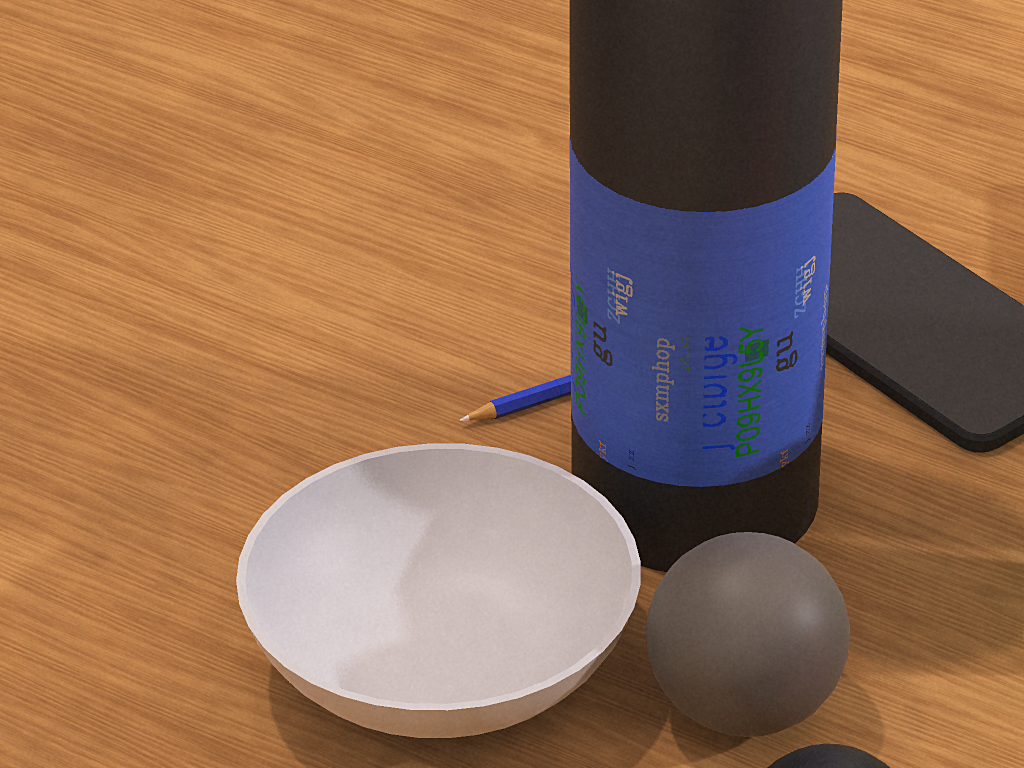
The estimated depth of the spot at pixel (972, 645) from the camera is 1.28 m.
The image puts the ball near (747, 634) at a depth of 1.20 m.
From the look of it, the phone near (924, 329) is 1.40 m from the camera.
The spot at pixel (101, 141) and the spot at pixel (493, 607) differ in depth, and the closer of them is the spot at pixel (493, 607).
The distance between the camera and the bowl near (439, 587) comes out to 1.30 m.
